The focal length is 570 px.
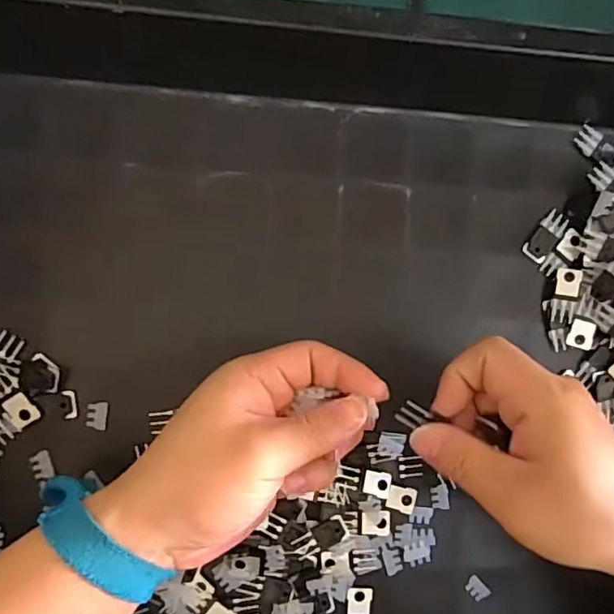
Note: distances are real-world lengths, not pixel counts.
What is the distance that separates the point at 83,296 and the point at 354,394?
176 mm

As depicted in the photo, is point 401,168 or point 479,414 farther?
point 401,168

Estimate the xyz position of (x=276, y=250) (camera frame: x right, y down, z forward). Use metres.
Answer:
(-0.016, -0.032, 0.363)

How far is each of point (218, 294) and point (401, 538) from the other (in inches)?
7.53

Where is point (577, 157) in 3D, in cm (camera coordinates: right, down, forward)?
(17.5, -9.3, 36.5)

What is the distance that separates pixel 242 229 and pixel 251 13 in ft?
0.364

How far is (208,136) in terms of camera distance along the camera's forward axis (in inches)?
14.35

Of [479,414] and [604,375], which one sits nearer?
[479,414]

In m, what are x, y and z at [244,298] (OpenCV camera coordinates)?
(-0.037, -0.002, 0.364)

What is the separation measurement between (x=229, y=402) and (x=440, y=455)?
0.331 ft

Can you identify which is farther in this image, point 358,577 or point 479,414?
point 358,577

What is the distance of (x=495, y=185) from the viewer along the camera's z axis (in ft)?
1.187

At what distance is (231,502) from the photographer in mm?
235

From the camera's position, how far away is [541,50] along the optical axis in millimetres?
304

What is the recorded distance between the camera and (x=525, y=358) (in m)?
0.250

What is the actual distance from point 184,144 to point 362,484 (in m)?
0.228

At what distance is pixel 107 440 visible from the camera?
345 mm

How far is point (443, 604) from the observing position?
1.090 feet

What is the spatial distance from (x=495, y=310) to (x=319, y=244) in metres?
0.118

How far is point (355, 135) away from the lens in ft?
1.198

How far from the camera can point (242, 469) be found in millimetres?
237
